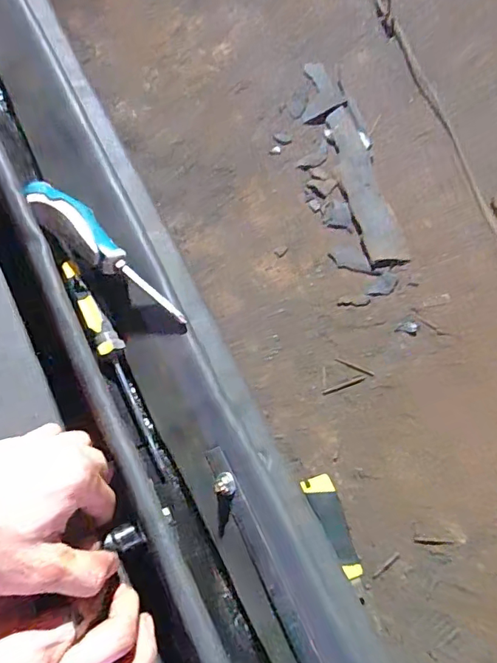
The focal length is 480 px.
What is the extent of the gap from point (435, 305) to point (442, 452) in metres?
0.209

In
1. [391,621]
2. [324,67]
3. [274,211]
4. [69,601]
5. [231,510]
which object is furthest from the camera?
[324,67]

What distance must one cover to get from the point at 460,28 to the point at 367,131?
33.3 centimetres

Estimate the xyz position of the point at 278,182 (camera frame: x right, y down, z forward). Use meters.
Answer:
(0.047, -0.231, 0.753)

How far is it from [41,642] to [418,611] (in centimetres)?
50.0

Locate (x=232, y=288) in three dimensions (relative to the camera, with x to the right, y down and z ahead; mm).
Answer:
(-24, -64, 707)

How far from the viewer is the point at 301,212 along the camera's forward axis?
738 mm

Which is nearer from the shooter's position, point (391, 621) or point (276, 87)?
point (391, 621)

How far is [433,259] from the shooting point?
73.0 centimetres

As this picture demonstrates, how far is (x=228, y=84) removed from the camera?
0.812 m

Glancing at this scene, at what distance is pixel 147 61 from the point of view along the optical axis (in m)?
0.821

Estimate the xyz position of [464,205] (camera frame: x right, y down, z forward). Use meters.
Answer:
(0.341, -0.198, 0.763)

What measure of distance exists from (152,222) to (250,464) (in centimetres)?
27.3

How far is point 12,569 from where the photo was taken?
23.3cm

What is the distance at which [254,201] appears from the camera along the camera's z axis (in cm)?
74.2

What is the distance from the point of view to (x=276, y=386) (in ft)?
2.175

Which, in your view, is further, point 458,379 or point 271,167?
point 271,167

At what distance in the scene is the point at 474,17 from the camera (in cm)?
90.5

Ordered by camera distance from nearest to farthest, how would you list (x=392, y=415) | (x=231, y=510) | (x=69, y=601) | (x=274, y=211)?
(x=69, y=601) → (x=231, y=510) → (x=392, y=415) → (x=274, y=211)

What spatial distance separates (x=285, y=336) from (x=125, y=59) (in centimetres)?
54.6

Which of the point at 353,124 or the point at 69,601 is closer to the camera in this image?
the point at 69,601

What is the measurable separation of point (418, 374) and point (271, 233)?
296 mm

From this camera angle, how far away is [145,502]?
11.45 inches
